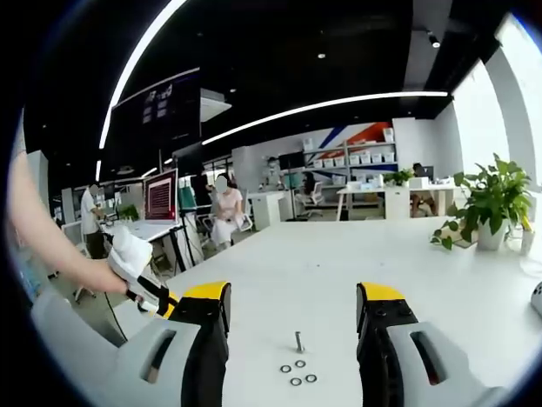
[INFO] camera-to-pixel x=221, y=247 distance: 2.3 meters
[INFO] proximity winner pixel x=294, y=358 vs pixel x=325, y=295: Pixel x=294, y=358
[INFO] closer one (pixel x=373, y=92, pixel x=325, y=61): Pixel x=325, y=61
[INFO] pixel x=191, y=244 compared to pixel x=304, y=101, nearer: Pixel x=191, y=244
